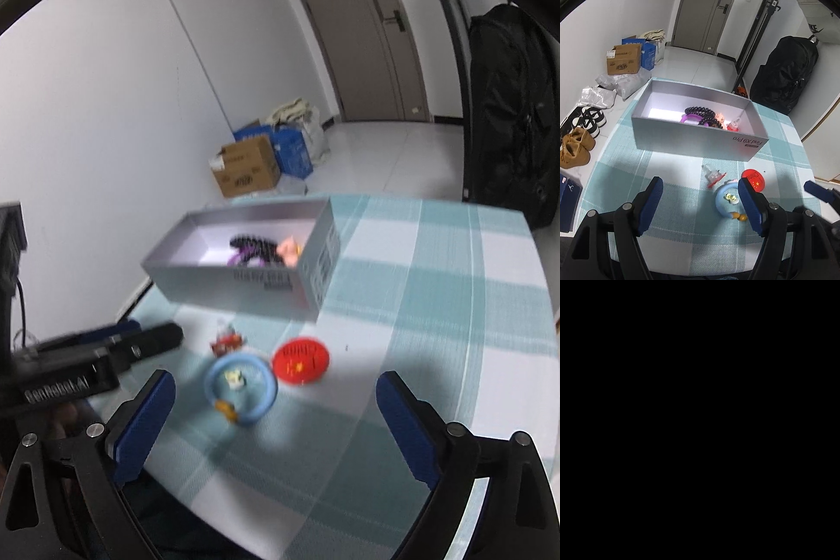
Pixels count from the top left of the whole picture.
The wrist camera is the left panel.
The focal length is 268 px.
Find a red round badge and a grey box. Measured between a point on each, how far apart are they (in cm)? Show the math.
Red round badge: pixel (301, 360), depth ≈ 18.8 cm
Grey box: pixel (244, 284), depth ≈ 20.7 cm
Difference across the image ≈ 7.0 cm
Depth difference = 20.7 - 18.8 = 1.9 cm
Straight-line distance = sqrt(difference across the image^2 + depth difference^2) = sqrt(7.0^2 + 1.9^2) = 7.3 cm
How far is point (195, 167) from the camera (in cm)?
108.9
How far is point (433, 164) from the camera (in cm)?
114.0
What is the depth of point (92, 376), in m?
0.095
